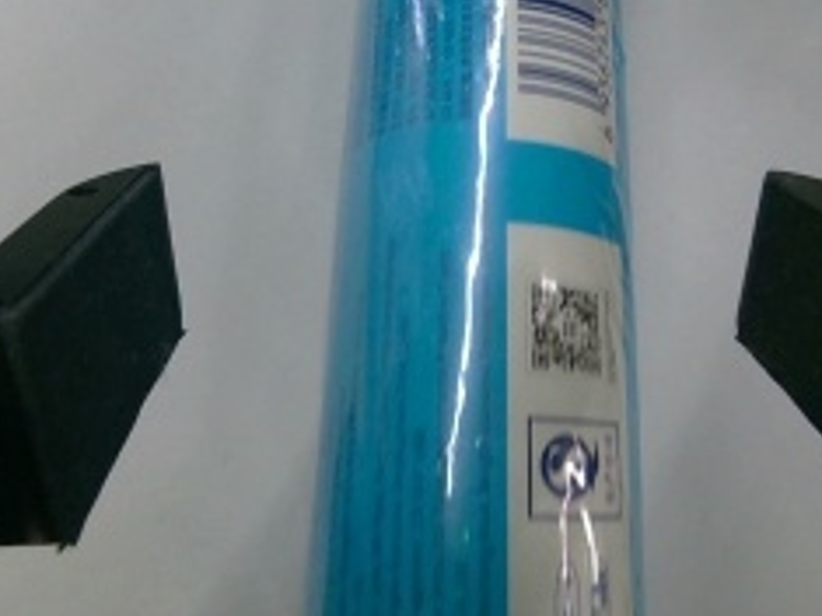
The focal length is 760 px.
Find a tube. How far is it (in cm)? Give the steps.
Position in the image: (438, 75)
Endpoints: (348, 231), (627, 231)
Size in pixels = 627 - 348 = 279 px
Physical size: about 5.2 cm
Depth = focal length * physical size / size in pixels = 760 * 5.2 / 279 = 14.2 cm
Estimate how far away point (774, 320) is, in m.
0.098
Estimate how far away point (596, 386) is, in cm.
12.8
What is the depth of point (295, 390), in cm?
17.3
